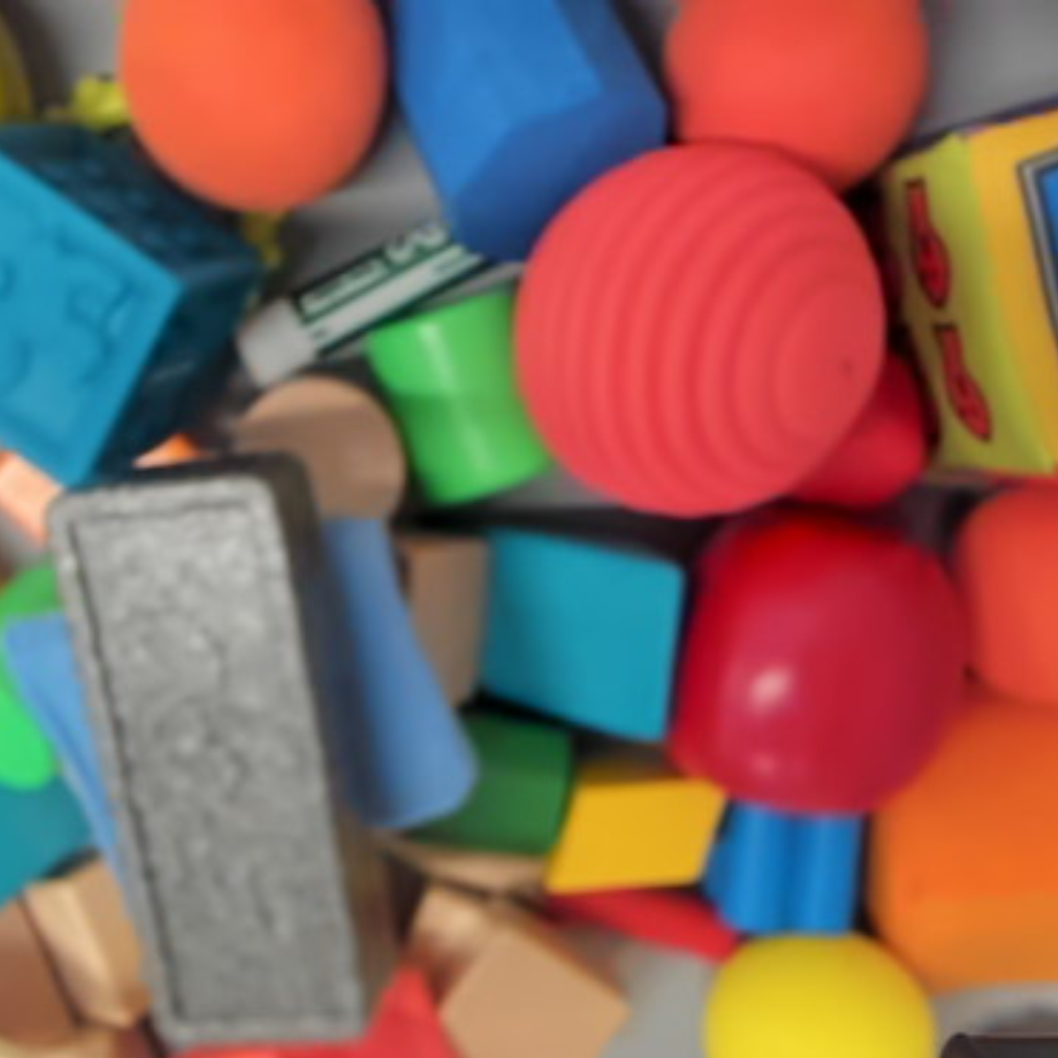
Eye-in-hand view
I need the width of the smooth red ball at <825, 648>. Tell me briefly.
7.0 centimeters, roughly.
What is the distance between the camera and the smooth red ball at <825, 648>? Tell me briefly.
Estimated at 34.2 centimeters.
